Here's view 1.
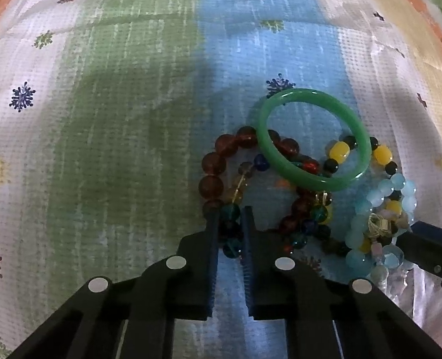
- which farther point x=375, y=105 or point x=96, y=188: Point x=375, y=105.
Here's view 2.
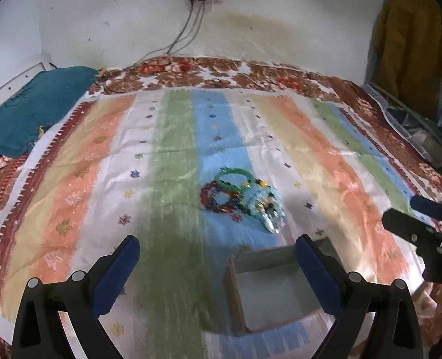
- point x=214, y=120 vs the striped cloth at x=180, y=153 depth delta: 11.5 cm.
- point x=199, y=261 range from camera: 24.8 cm.
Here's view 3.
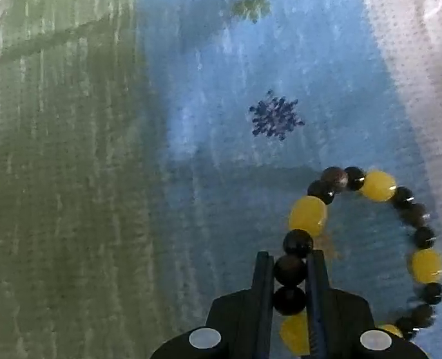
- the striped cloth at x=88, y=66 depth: 17.9 cm.
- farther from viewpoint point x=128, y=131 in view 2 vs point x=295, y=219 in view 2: Point x=128, y=131 in view 2.
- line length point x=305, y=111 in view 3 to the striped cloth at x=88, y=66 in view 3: 10.6 cm.
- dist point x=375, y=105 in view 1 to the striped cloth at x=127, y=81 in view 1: 17.9 cm.
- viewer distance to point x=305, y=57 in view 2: 87.9 cm.
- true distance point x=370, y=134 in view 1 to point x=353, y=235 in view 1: 7.4 cm.
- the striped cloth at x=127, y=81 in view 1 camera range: 14.3 cm.
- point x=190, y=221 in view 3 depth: 15.5 cm.
